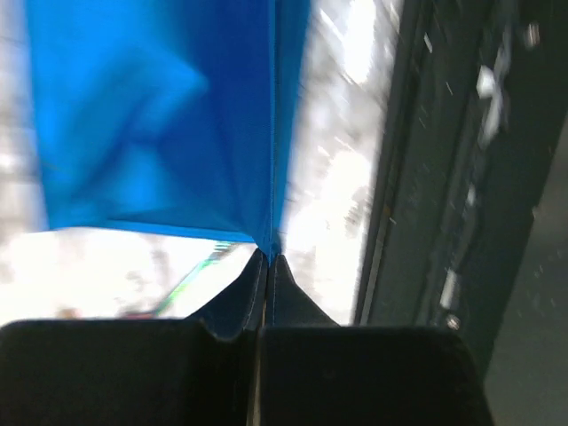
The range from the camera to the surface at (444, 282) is 31.0 centimeters.
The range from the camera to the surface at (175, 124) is 26.0 centimeters.
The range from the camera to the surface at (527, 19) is 25.4 centimeters.
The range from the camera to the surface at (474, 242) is 30.0 centimeters.
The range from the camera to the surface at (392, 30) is 25.4 centimeters.
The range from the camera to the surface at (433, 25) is 25.5 centimeters.
